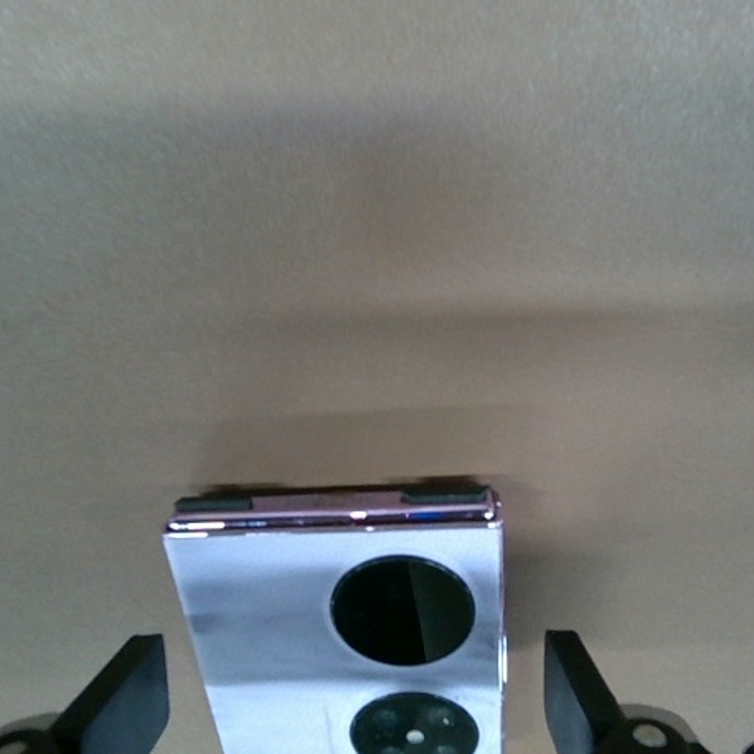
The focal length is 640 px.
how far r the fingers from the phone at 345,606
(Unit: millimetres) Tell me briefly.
The distance separating the phone at 345,606 from the fingertips is 27 mm.

